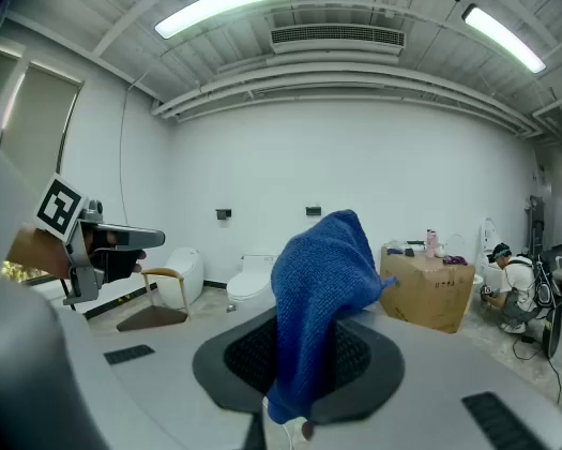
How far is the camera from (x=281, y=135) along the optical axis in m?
1.80

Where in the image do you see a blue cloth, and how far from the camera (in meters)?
(319, 286), 0.082 meters

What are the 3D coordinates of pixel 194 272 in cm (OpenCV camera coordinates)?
(-105.3, 56.4, 184.2)

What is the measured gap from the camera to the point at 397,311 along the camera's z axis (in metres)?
1.09

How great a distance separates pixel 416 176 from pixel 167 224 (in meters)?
3.46

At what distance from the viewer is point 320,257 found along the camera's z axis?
0.287 feet

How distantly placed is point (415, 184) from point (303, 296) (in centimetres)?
210.3

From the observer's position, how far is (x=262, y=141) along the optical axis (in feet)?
6.09

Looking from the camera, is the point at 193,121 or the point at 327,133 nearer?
the point at 327,133

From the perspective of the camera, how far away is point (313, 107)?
168.0cm

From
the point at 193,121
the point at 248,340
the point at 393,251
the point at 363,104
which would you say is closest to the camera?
the point at 248,340

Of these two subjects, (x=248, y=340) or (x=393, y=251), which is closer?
(x=248, y=340)

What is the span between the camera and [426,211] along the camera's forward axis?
143.6 centimetres

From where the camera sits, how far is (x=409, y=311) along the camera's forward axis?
915 mm

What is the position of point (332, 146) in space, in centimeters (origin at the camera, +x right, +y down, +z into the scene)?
(56.0, -89.5, 166.1)

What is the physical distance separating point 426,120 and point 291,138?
68.83 inches

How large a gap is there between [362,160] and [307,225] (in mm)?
968

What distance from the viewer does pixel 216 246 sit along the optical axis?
2.12 m
